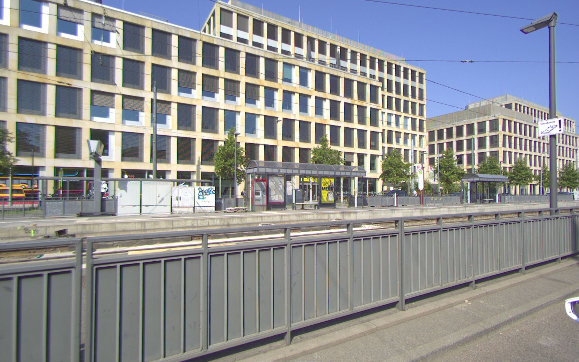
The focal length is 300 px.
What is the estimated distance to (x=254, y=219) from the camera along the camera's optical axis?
45.8 ft

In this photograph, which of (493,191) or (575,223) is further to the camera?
(493,191)

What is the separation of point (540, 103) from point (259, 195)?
1441 cm

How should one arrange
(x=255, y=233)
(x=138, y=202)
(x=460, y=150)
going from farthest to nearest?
(x=460, y=150), (x=138, y=202), (x=255, y=233)

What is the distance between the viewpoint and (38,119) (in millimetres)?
27126

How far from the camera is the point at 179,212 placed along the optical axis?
15.4 meters

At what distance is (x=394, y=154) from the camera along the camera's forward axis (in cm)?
4251

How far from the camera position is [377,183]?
49.8m

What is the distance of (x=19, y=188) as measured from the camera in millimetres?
26673

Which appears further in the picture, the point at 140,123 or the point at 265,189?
the point at 140,123

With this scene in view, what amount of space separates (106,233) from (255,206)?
9060 millimetres

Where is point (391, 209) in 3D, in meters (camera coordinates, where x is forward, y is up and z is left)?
(18.83, -1.60, -6.31)

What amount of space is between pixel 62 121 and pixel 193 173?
1291 centimetres

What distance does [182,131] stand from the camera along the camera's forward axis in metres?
33.6

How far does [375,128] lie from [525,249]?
46.9 meters

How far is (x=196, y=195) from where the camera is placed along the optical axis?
1661cm

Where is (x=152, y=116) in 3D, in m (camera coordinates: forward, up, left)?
(27.52, 5.96, 12.94)

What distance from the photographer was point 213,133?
3536cm

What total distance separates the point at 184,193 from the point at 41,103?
71.8ft

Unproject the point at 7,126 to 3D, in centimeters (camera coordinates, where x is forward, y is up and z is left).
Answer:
(2603, 479, 2490)

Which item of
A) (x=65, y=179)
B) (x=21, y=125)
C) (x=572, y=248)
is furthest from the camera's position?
(x=21, y=125)

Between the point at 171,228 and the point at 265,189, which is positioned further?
the point at 265,189

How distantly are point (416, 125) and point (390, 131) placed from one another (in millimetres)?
8920
